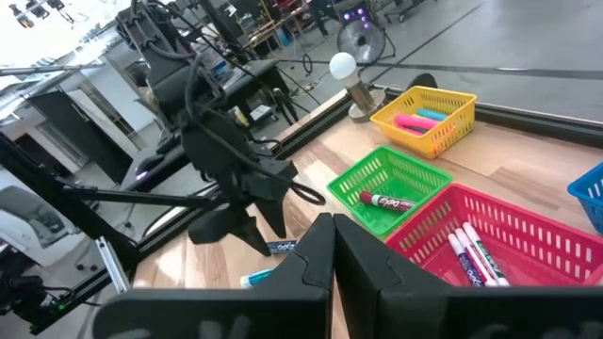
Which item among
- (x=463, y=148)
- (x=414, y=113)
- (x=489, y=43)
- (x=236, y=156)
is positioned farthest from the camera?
(x=489, y=43)

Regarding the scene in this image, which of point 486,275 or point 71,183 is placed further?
point 71,183

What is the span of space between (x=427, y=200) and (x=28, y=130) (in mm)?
4874

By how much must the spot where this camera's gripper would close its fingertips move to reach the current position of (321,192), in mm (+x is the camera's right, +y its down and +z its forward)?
(25, 21, 453)

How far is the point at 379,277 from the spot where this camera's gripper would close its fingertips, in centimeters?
4.7

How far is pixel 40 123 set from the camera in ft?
12.364

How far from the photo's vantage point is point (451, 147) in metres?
0.469

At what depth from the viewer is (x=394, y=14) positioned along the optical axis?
165.41 inches

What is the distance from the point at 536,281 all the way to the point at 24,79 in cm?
511.5

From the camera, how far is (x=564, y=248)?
0.809 feet

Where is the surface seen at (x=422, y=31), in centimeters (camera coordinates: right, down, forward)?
(142.3, -164.8, 359.0)

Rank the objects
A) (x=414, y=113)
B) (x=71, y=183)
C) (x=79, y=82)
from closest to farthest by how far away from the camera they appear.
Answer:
1. (x=414, y=113)
2. (x=71, y=183)
3. (x=79, y=82)

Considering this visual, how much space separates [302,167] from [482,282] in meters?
0.443

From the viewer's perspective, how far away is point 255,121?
11.693 ft

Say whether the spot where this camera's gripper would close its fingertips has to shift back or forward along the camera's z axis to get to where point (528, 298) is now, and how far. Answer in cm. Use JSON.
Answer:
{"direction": "back", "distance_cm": 7.4}

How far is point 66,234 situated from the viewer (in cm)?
290.3

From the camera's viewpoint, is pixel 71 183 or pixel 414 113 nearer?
pixel 414 113

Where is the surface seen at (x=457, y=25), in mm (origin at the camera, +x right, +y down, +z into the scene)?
(1627, -1520, 3177)

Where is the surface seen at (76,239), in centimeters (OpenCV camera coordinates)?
(-251.4, 76.8, 337.5)

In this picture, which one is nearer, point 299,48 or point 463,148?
point 463,148

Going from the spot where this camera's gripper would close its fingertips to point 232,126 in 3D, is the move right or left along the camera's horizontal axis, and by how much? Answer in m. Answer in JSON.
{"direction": "left", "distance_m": 0.094}

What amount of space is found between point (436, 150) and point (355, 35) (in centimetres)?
341.6

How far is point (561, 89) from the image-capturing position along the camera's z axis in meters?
1.692

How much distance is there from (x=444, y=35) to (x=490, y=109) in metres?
3.217

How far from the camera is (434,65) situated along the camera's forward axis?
107.35 inches

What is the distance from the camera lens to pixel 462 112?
17.57 inches

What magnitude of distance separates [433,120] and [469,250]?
0.854ft
